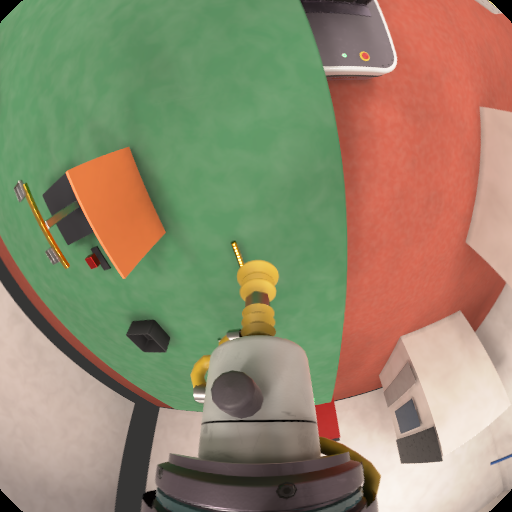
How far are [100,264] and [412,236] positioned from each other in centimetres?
177.8

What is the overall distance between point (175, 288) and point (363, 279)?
1485 mm

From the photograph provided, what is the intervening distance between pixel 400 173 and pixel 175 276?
4.425 feet

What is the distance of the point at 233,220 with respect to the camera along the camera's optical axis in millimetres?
332

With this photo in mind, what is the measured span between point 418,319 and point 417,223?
4.672 ft

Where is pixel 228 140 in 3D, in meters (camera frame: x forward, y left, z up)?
(0.261, 0.039, 0.162)

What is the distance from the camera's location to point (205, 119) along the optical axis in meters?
0.24

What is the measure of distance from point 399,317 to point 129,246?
2.43m

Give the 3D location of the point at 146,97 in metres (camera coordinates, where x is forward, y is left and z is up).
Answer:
(0.213, 0.160, 0.232)

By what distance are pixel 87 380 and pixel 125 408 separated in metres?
1.51

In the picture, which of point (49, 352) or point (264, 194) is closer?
point (264, 194)

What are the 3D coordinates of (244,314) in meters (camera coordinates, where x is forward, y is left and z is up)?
(0.099, 0.006, -0.028)

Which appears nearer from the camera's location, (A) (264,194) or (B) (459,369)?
(A) (264,194)

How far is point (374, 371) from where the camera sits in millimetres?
2645

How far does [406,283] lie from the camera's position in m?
1.53

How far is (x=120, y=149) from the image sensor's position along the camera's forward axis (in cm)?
23.4

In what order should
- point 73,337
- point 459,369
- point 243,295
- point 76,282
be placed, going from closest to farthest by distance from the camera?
point 243,295, point 76,282, point 459,369, point 73,337

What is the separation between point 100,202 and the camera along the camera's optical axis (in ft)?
0.68

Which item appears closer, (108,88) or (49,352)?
(108,88)

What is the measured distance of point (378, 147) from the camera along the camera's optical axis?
0.94 meters

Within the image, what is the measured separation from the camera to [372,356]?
229.4 centimetres

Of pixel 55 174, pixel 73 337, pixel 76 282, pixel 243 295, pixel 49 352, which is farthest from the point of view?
pixel 49 352

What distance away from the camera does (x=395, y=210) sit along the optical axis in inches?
45.57
